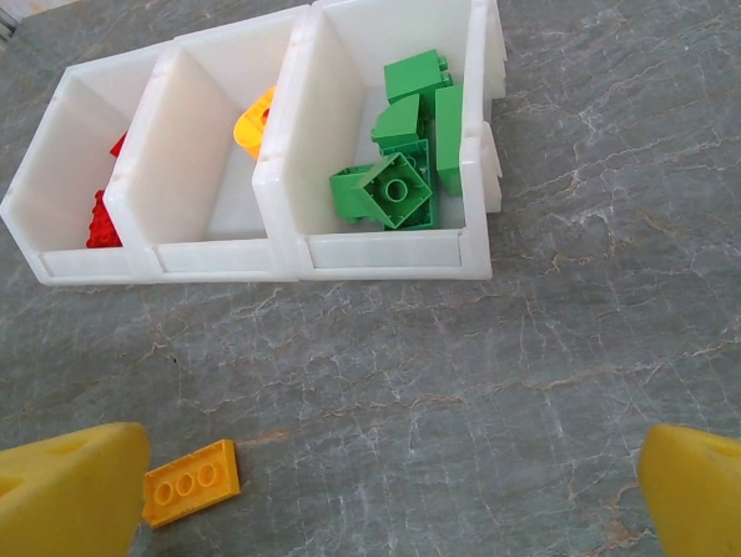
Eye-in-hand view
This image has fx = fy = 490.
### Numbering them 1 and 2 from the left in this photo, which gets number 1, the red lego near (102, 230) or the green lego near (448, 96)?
the red lego

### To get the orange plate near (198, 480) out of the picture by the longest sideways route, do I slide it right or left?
right

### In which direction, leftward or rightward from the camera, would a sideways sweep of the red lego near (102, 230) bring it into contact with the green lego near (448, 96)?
rightward

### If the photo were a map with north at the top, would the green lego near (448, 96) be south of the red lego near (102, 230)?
no

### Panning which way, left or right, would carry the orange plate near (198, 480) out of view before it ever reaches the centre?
right

